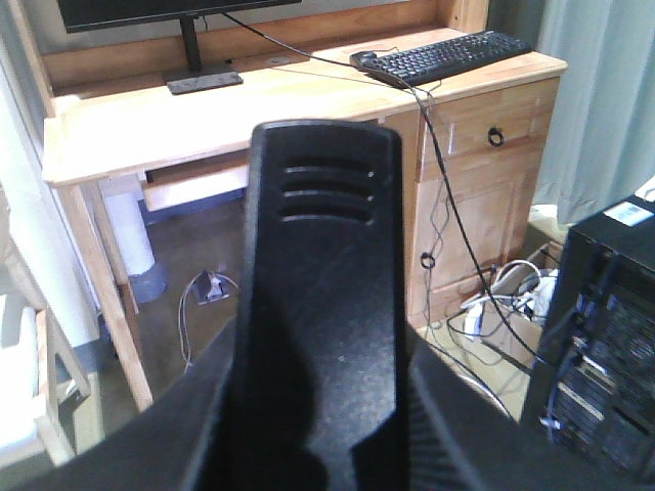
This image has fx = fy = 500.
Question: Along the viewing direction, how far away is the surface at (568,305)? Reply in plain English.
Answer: The estimated depth of the surface at (568,305) from the camera is 98.2 centimeters.

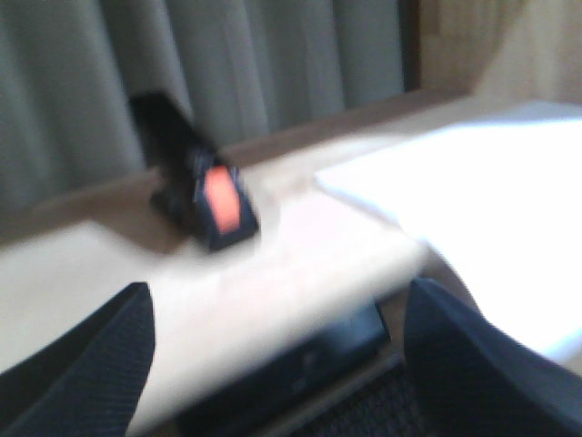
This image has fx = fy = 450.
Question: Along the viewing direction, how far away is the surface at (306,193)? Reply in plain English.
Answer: The estimated depth of the surface at (306,193) from the camera is 37.2 centimeters.

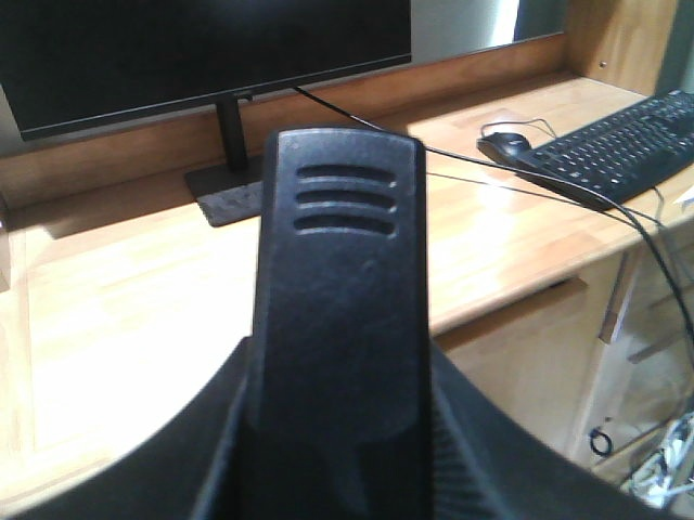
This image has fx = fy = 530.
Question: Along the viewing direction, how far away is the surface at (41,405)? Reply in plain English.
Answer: The estimated depth of the surface at (41,405) from the camera is 49.9 centimeters.

